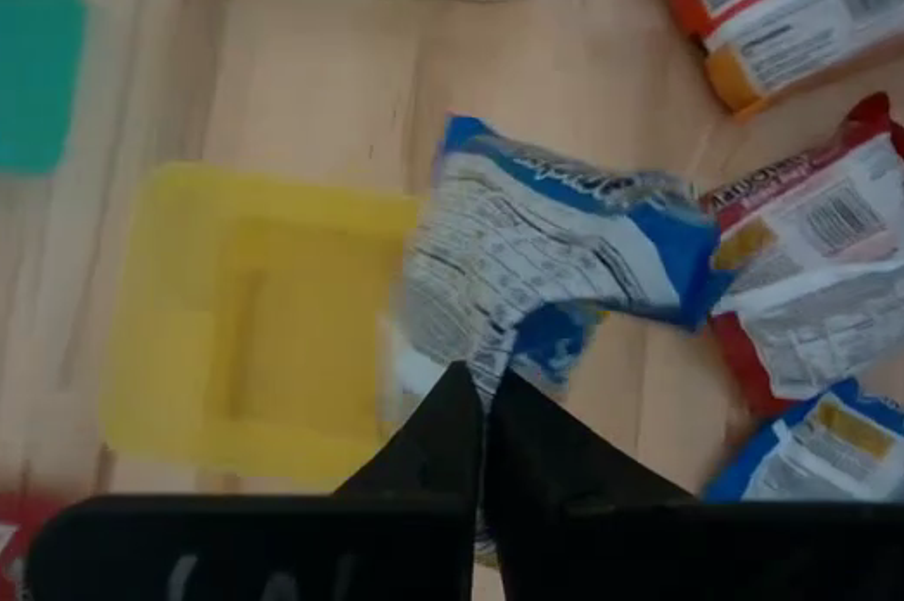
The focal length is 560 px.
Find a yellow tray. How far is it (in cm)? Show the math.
Pixel: (263, 270)
Endpoints: (233, 470), (279, 182)
Apparent size = √((279 - 233)² + (470 - 182)²) = 292 px
Real size ≈ 15.6 cm
Distance from the camera = focal length × real size / apparent size = 560 × 15.6 / 292 = 29.9 cm
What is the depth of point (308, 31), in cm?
31.0
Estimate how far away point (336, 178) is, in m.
0.305
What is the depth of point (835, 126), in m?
0.308
